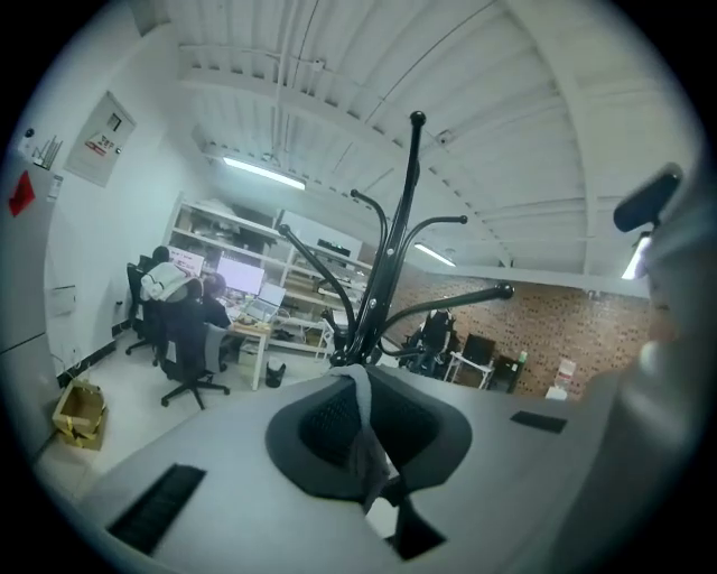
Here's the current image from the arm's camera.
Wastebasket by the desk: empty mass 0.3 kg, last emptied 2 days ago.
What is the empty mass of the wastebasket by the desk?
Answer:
0.3 kg
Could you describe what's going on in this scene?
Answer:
This is a wide fisheye view of an office or workshop with a white ribbed ceiling and bright strip lights. People sit at a desk with lit screens on the left, with shelves behind them. A black stand with curved arms rises in the middle, close to the camera.
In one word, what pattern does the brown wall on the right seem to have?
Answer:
Brick
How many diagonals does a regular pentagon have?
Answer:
A regular pentagon has five diagonals.
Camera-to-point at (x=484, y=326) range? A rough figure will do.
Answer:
10 feet
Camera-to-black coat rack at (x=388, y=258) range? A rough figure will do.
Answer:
1 foot
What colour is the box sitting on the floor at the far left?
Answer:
The box is a yellowish brown.
